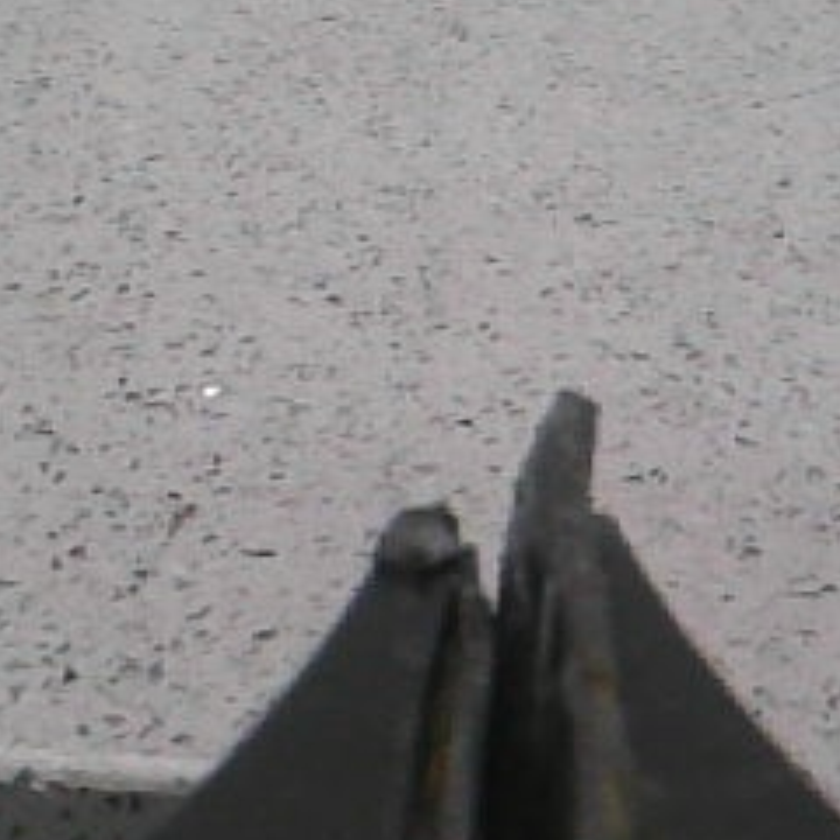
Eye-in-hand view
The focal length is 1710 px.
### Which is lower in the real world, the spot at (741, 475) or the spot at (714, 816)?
The spot at (741, 475).

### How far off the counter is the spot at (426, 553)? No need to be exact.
~80 millimetres.

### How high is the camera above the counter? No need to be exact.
~145 millimetres.

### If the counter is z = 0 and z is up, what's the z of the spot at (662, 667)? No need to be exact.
~84 millimetres.

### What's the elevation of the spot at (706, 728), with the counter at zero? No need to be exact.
~86 millimetres.

